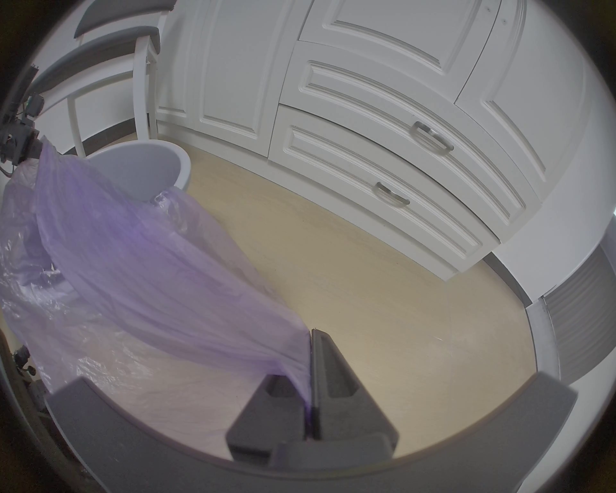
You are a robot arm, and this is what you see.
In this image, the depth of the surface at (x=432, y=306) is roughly 43.9 centimeters.
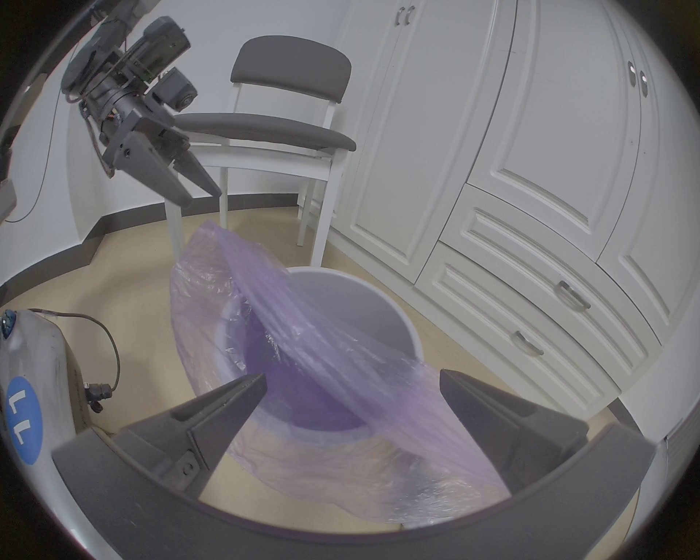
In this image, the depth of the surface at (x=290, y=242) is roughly 82.7 centimeters.
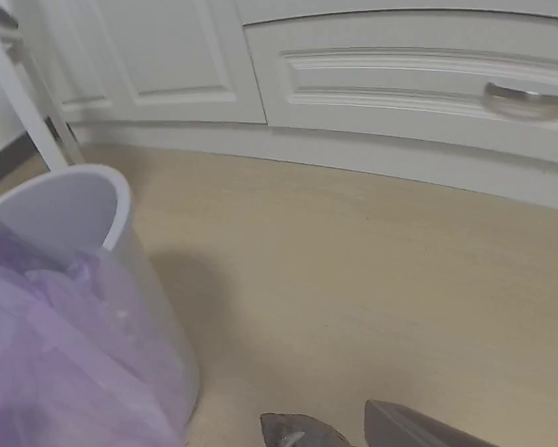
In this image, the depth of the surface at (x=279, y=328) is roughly 39.9 centimeters.
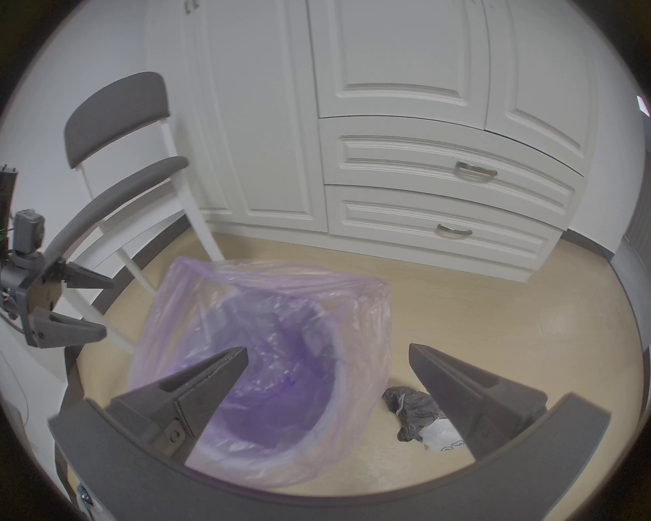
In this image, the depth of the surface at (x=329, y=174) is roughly 46.7 centimeters.
